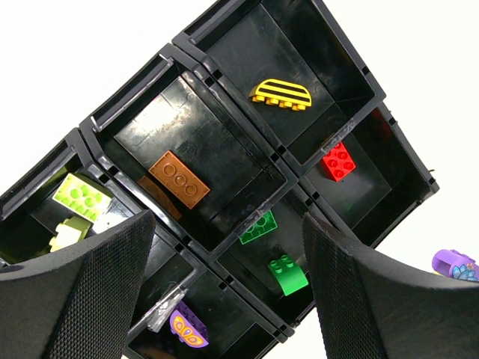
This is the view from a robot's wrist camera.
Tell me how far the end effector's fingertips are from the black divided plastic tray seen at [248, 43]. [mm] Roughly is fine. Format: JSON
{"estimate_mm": 244}

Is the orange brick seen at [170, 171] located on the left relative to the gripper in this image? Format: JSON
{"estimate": true}

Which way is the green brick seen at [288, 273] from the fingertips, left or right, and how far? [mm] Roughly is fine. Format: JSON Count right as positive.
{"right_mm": 65}

